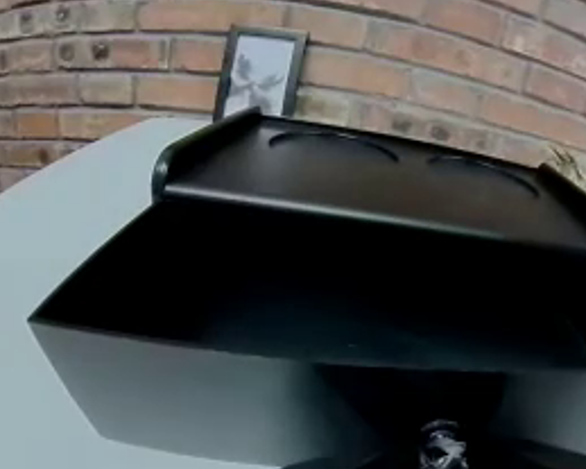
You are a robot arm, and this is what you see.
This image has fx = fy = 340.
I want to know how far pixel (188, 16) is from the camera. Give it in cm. around 49.4 centimeters
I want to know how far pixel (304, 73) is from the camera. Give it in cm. around 49.7 centimeters
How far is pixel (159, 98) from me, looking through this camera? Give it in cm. around 56.1 centimeters
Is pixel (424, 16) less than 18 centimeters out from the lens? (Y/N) N
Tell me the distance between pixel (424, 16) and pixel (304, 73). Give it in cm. around 18.9 centimeters
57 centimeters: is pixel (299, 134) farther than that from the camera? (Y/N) N
